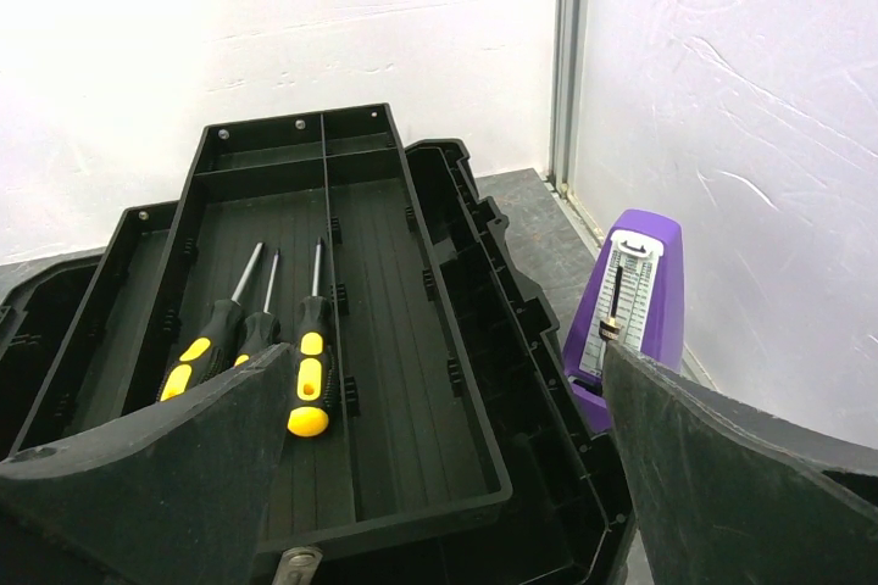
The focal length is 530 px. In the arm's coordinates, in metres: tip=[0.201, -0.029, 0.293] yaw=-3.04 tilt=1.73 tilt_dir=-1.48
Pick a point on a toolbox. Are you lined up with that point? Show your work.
Toolbox: pixel (460, 480)
Going straight down, the gripper lands at: (471, 509)
Gap right in the image: about -0.005 m
Gap up in the image: about 0.013 m
Image right, in the arm's axes = (cos(yaw), sin(yaw)) = (cos(-3.04), sin(-3.04)) = (-0.995, -0.101)
Image up, in the arm's axes = (-sin(yaw), cos(yaw)) = (0.101, -0.995)
Move = gap right * image right + gap up * image up = -0.005 * (-0.995, -0.101) + 0.013 * (0.101, -0.995) = (0.006, -0.012) m
Goal = tip + move = (0.201, -0.029) + (0.006, -0.012) = (0.207, -0.041) m
Length of the move = sqrt(0.006^2 + (-0.012)^2) = 0.013 m
Lined up (within 0.02 m)? 0.013 < 0.02, so yes
